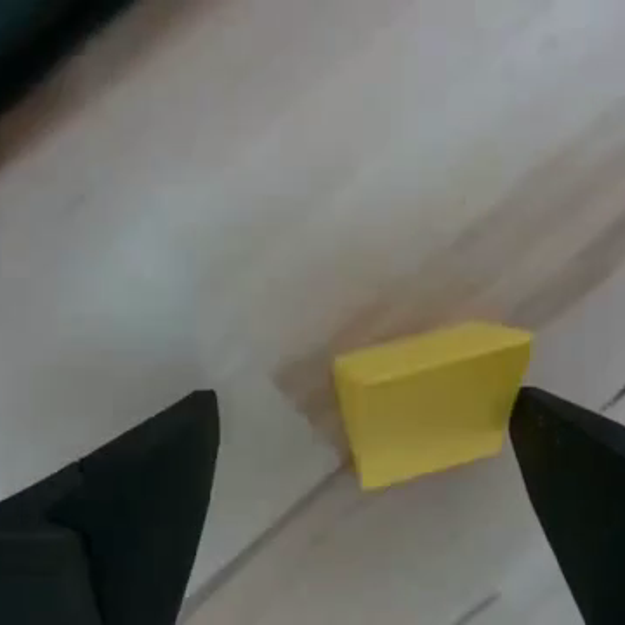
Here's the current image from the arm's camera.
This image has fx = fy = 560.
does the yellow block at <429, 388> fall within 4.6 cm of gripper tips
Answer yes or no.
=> Yes
